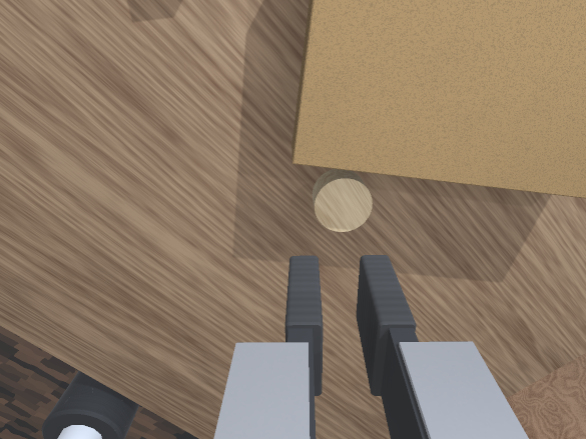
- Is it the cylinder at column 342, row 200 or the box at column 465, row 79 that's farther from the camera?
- The cylinder is the farther one.
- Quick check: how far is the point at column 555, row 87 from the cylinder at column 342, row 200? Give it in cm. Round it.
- Straight line: 16 cm.
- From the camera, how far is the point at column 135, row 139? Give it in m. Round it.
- Its depth is about 0.28 m.
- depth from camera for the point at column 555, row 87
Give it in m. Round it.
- 0.21 m.
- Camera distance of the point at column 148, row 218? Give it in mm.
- The depth is 310 mm.
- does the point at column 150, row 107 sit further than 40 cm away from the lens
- no
